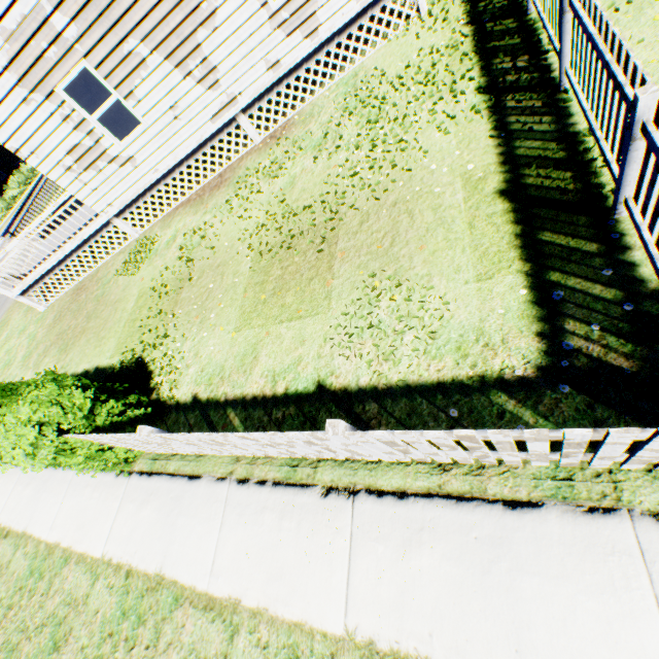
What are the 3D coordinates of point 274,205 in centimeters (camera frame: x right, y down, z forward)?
(-120, -271, 720)

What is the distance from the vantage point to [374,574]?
3006 mm

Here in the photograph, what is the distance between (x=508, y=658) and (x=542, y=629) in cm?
32

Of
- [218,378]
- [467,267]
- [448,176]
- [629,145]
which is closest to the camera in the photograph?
[629,145]

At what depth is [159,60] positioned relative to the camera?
7.47 m

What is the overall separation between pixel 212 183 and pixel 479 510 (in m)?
10.0

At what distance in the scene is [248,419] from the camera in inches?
187

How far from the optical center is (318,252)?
5656mm

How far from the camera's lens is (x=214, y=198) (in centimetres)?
901

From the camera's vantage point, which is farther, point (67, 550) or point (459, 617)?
point (67, 550)

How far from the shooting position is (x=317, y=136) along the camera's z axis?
7.67 m

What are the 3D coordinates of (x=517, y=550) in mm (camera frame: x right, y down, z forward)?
(1480, 1740, 2596)

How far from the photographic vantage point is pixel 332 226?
5844mm

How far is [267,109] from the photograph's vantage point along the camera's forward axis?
10.1 m

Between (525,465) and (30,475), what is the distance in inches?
360

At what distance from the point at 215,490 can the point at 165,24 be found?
929 centimetres

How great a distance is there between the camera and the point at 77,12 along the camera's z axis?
6.67m

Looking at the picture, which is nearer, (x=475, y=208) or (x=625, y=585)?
(x=625, y=585)

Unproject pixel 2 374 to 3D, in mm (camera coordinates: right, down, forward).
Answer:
(-11038, 1512, 11125)

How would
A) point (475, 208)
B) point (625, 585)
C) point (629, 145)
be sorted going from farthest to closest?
point (475, 208) > point (629, 145) > point (625, 585)

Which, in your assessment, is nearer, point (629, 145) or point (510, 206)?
point (629, 145)

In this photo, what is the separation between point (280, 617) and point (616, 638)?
8.88 ft

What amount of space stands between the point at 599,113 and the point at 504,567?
4694 mm
